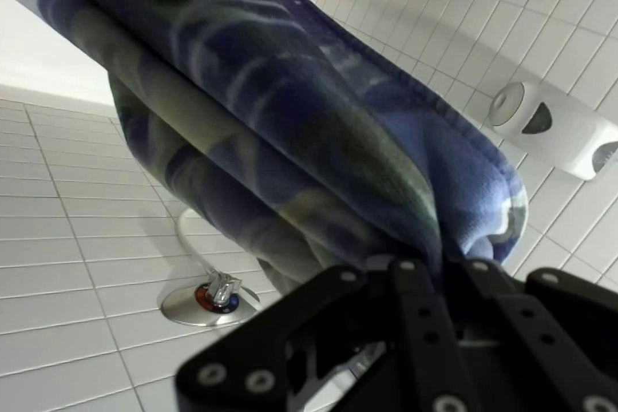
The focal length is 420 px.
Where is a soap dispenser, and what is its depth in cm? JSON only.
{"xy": [559, 131], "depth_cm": 90.8}
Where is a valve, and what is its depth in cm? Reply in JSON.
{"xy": [218, 298], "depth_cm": 83.7}
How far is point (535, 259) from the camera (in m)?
1.038
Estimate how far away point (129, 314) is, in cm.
76.1
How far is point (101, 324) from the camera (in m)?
0.718
